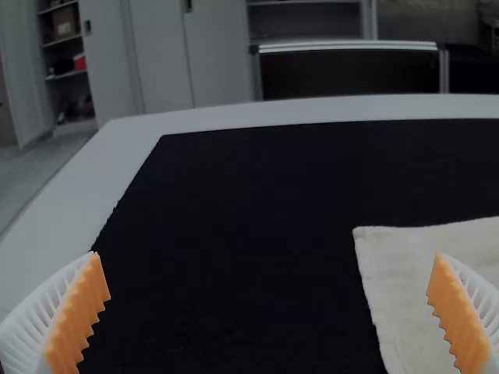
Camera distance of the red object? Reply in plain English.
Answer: Seen from the camera, the red object lies at a depth of 139 inches.
